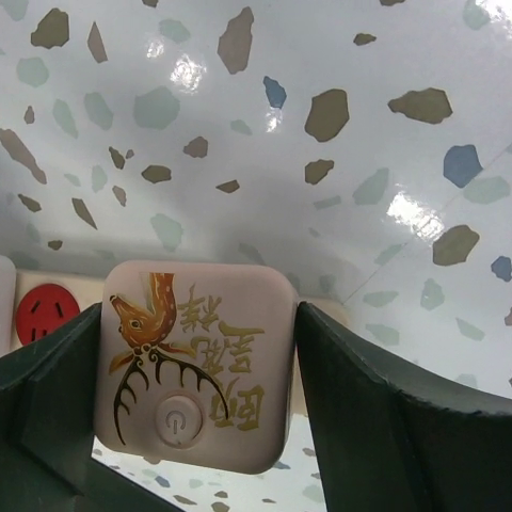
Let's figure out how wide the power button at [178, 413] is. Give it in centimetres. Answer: About 1.3 cm
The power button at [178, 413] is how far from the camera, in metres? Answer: About 0.115 m
